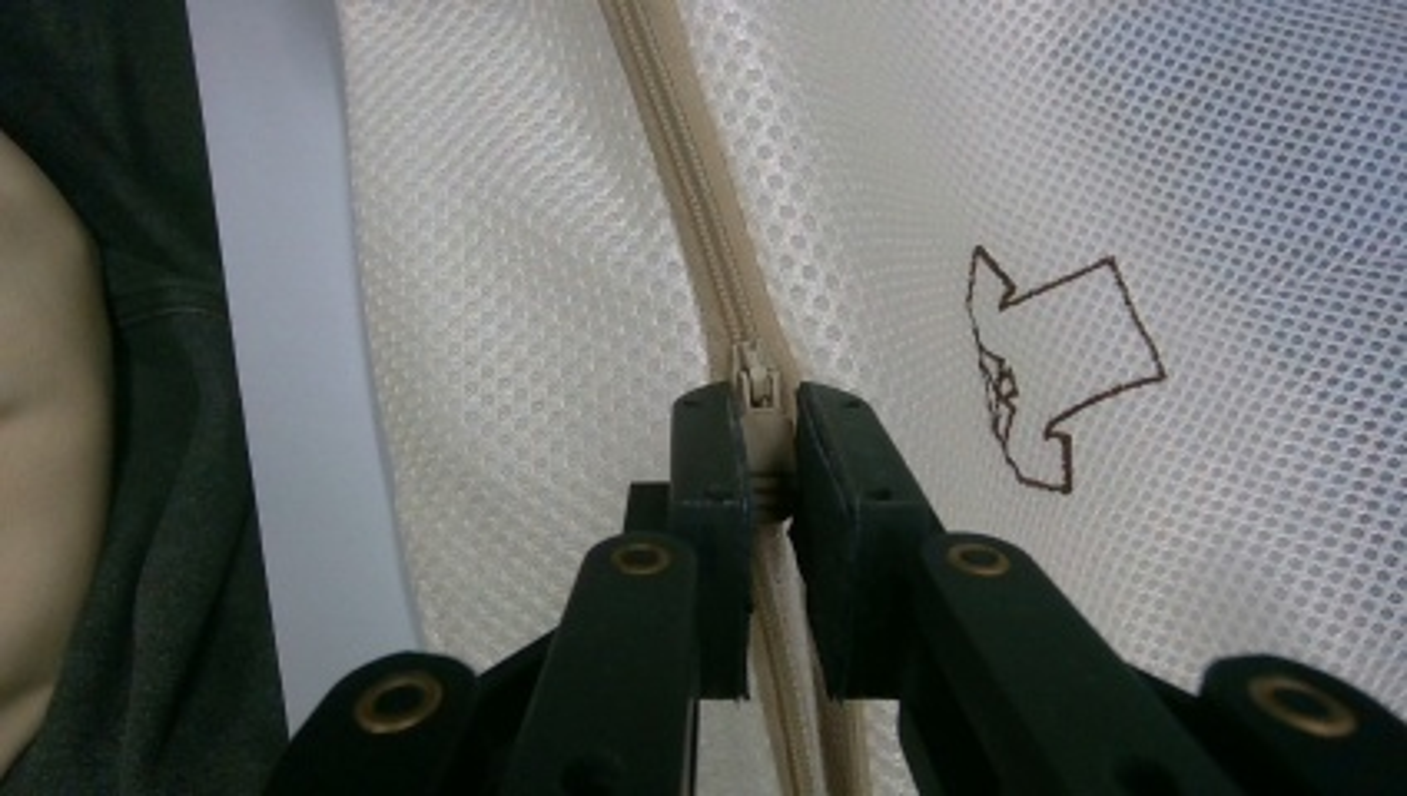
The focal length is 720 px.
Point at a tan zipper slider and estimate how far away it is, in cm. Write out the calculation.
Location: (758, 386)
Endpoints: (753, 344), (779, 518)
Apparent size = √((779 − 753)² + (518 − 344)²) = 176 px
Physical size ≈ 2.3 cm
Distance = focal length × physical size ÷ apparent size = 720 × 2.3 ÷ 176 = 9.4 cm
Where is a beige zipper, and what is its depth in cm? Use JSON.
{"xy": [814, 724], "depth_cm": 9.8}
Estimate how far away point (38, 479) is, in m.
0.198
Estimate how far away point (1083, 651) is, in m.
0.057
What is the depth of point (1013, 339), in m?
0.185
